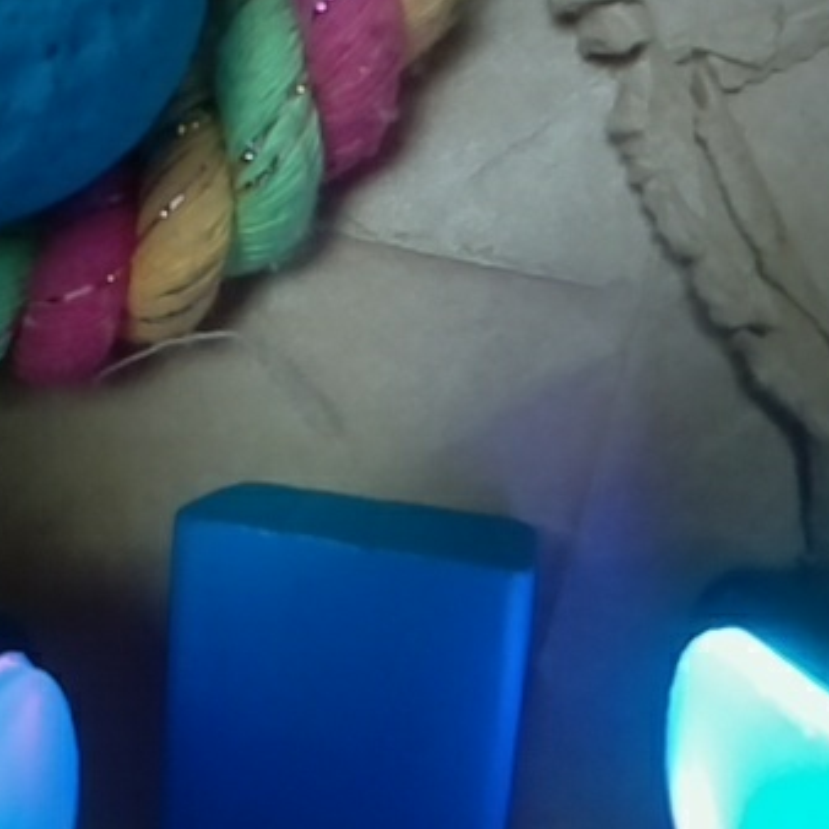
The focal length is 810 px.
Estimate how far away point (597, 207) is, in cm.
8.0
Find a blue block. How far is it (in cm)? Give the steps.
Location: (347, 629)
Edge pixels: (167, 714), (515, 726)
Size in pixels = √((515 - 167)² + (726 - 714)²) = 348 px
Actual size ≈ 3.3 cm
Distance = focal length × actual size / size in pixels = 810 × 3.3 / 348 = 7.7 cm
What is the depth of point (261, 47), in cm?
6.8
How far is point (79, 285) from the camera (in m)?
0.07
